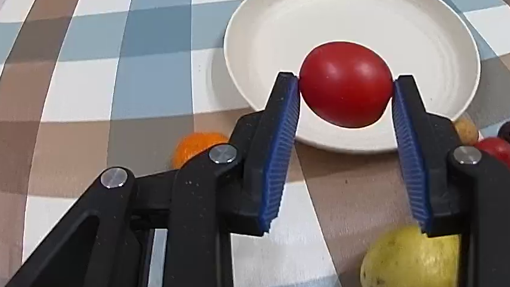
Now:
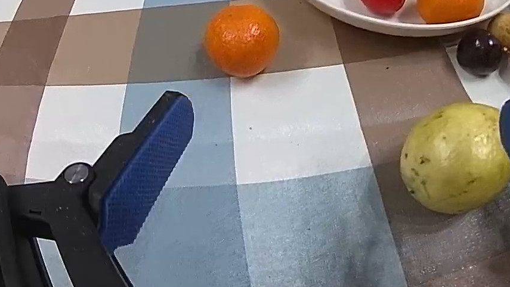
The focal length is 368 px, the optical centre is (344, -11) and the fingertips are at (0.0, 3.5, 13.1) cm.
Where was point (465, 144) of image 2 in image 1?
[415, 268]
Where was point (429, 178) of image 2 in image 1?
out of view
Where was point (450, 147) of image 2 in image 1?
[401, 271]
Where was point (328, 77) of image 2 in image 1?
[291, 192]
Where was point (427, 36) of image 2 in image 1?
[381, 152]
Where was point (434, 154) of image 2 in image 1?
[388, 277]
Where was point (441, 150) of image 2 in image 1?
[394, 273]
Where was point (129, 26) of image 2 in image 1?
[99, 139]
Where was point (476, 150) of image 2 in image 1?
[425, 272]
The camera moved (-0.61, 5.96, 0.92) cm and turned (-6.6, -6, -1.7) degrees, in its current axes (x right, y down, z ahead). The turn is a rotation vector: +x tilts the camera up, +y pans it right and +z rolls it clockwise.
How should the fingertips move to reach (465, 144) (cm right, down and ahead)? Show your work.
Same point in image 1: (415, 268)
Lens distortion: too large to triangulate
Depth by eye ~ 15.3 cm
Right of the camera ~ 5.6 cm
Down from the camera ~ 7.2 cm
Offset = (right, down, depth) - fingertips = (5.6, 7.2, 15.3) - (0.0, 3.5, 13.1) = (5.6, 3.7, 2.2) cm
Would the fingertips close on that exact spot? no
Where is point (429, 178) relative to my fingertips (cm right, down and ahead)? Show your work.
Same point in image 1: out of view, so can't triangulate
Depth by eye ~ 15.0 cm
Right of the camera ~ 3.9 cm
Down from the camera ~ 8.7 cm
Offset = (right, down, depth) - fingertips = (3.9, 8.7, 15.0) - (0.0, 3.5, 13.1) = (3.9, 5.2, 1.9) cm
Would the fingertips close on that exact spot? no
